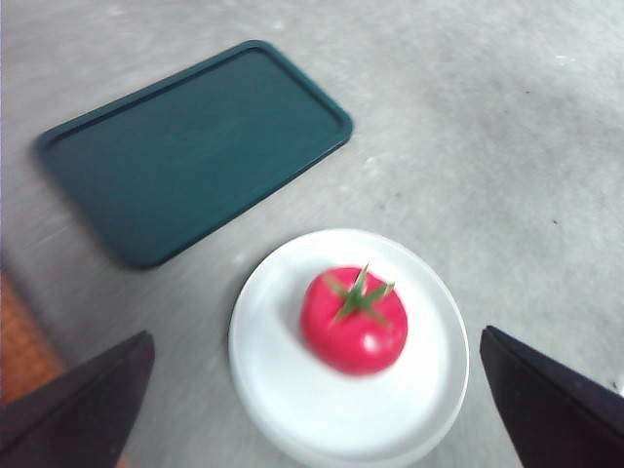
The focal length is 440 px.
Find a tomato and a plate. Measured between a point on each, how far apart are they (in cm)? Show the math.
Tomato: pixel (354, 319), depth ≈ 30.0 cm
Plate: pixel (330, 418), depth ≈ 32.6 cm
Difference in the image plane ≈ 8.0 cm
Depth difference = 32.6 - 30.0 = 2.6 cm
Distance = √(difference in the image plane² + depth difference²) = √(8.0² + 2.6²) = 8.4 cm
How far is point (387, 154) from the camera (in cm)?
46.5
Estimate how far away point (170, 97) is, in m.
0.44
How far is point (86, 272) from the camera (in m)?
0.35
